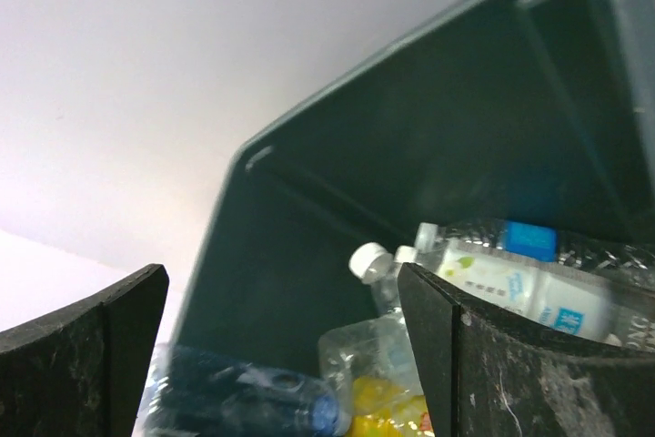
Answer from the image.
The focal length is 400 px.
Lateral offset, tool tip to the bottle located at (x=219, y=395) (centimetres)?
Left by 5.5cm.

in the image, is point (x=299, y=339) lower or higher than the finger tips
Lower.

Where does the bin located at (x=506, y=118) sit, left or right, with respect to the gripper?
Right.

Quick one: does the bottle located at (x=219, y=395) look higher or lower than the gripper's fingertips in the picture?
Lower.

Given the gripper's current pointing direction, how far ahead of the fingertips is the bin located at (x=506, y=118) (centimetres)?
About 14.6cm.

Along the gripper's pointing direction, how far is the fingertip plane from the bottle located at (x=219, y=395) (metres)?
About 0.012m.

